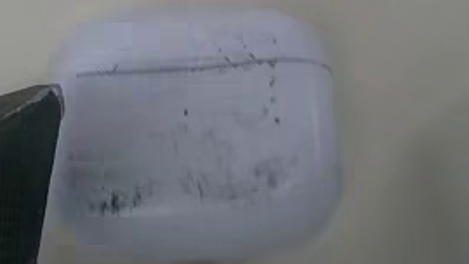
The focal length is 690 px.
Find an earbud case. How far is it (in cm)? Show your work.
Location: (193, 136)
Endpoints: (197, 9), (197, 261)
Apparent size = 261 - 9 = 252 px
Real size: about 4.0 cm
Distance from the camera = focal length * real size / apparent size = 690 * 4.0 / 252 = 11.0 cm
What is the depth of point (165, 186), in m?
0.10
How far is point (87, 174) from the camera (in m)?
0.10
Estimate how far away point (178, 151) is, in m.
0.10
